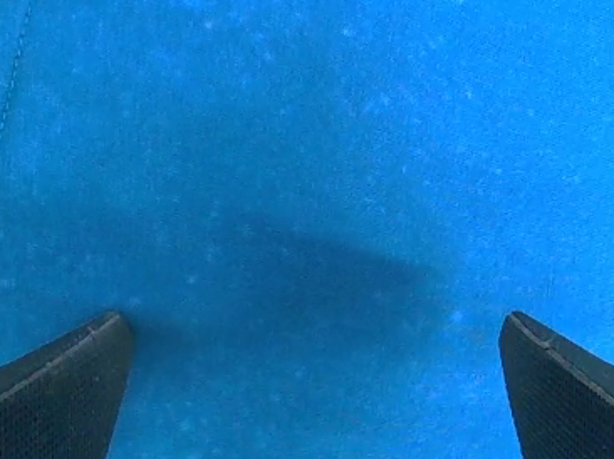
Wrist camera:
Tell the distance of the fingers tips to the blue fabric @ (317, 103).
5.1 cm
